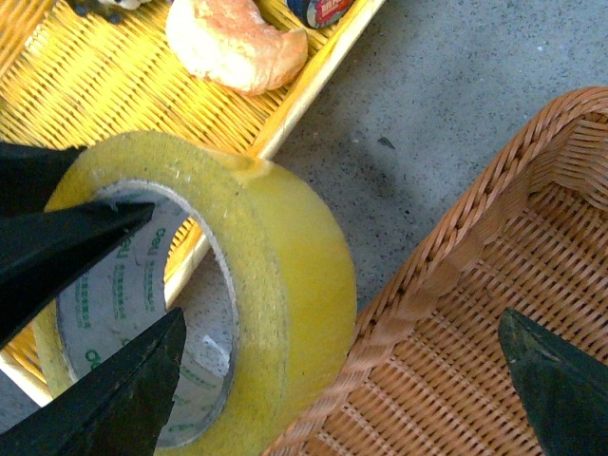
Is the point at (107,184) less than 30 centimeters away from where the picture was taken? Yes
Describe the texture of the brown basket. The brown basket has a woven, wicker-like texture.
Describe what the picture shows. A black gripper holds a yellowish ring that looks like a roll of tape over a grey speckled surface, between a yellow woven basket with a few items in it and an empty brown woven basket.
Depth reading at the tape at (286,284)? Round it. 9 centimeters
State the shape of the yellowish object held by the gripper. A ring, like a roll of tape
